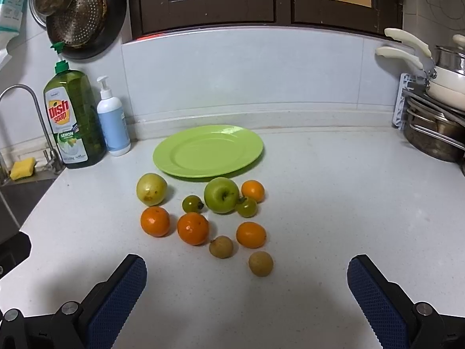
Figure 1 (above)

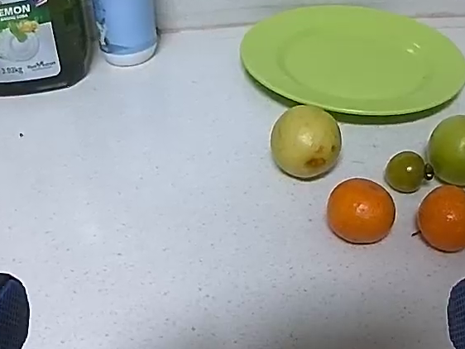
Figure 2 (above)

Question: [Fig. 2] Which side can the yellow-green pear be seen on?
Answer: right

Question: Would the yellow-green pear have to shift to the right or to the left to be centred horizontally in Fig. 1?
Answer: right

